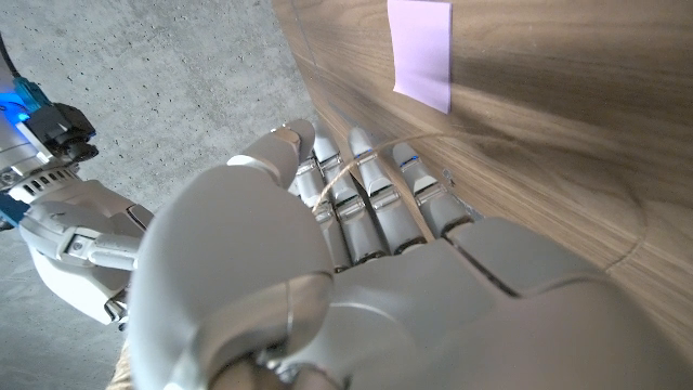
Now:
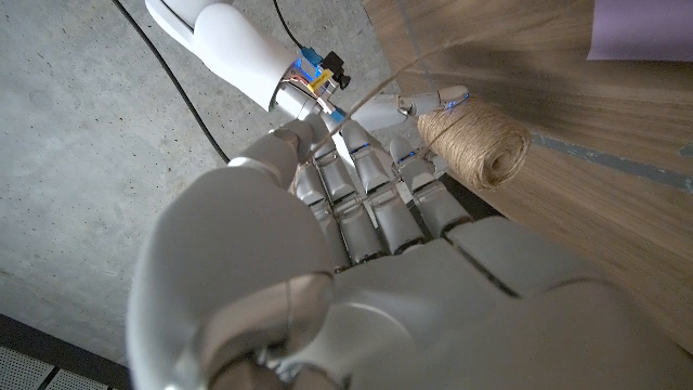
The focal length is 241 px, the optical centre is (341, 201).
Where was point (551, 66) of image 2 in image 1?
[382, 88]
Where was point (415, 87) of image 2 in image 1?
[310, 76]
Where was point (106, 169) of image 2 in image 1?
out of view
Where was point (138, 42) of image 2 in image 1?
out of view
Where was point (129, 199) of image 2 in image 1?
out of view
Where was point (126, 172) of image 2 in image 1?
out of view
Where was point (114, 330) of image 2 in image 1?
out of view
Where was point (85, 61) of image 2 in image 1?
out of view
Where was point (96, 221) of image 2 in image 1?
out of view
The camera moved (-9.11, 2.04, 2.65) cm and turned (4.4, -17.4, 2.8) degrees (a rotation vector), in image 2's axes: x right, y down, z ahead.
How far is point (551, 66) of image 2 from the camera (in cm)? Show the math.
Same point in image 1: (382, 88)
Lens distortion: small, but non-square pixels can throw off triangulation
Depth ≈ 26.3 cm
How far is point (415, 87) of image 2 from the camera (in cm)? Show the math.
Same point in image 1: (310, 76)
Lens distortion: small, but non-square pixels can throw off triangulation
Depth ≈ 63.5 cm
